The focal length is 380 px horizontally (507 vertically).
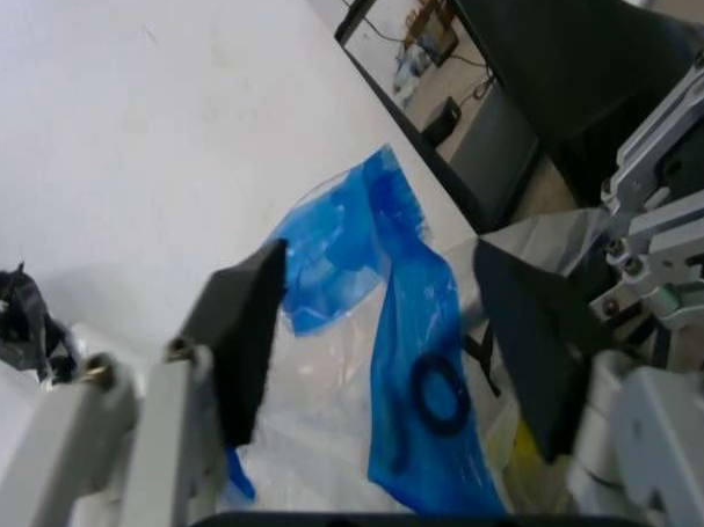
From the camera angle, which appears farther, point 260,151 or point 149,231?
point 260,151

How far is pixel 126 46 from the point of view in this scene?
16.48 inches

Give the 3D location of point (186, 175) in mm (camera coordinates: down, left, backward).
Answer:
(-74, 186, -421)

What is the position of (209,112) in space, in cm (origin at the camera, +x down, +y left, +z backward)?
(-13.7, 17.3, -45.6)

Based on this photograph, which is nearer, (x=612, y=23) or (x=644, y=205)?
(x=644, y=205)

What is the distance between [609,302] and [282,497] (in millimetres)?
310

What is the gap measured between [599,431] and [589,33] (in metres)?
0.629

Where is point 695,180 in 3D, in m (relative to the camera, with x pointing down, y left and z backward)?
(-0.023, -0.124, -0.137)

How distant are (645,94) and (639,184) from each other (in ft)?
1.810

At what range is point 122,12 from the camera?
0.425 metres

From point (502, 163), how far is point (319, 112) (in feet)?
2.203

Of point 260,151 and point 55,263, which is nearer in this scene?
point 55,263

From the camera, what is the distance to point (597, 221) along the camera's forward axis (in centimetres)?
16.0

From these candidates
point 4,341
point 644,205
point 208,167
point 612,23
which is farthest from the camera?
point 612,23

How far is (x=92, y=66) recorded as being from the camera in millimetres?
393

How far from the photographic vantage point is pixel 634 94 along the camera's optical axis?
57.6 cm

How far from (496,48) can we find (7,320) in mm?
676

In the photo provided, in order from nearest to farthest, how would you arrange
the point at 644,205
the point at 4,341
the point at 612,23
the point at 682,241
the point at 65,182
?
1. the point at 682,241
2. the point at 644,205
3. the point at 4,341
4. the point at 65,182
5. the point at 612,23

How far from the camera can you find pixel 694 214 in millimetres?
122

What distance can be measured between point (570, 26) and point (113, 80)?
0.614m

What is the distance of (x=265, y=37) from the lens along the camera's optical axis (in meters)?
0.532

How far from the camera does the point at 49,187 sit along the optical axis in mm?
346

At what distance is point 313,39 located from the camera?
23.00 inches
